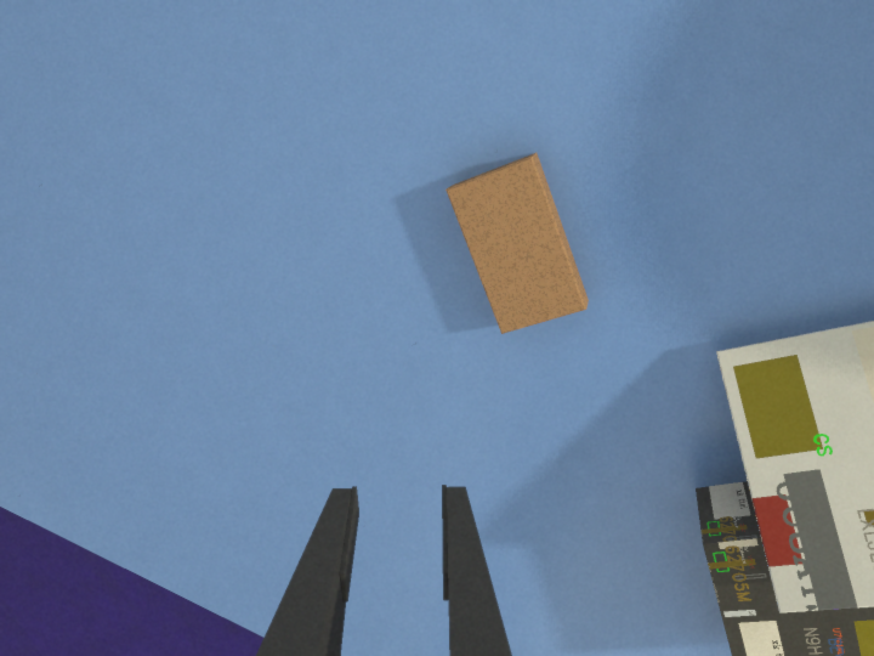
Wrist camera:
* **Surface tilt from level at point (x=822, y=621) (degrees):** 0
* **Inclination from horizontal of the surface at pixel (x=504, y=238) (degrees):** 0
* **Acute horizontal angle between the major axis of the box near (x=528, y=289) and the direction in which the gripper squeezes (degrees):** 69
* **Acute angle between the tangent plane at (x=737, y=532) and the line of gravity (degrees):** 0
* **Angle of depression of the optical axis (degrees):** 64
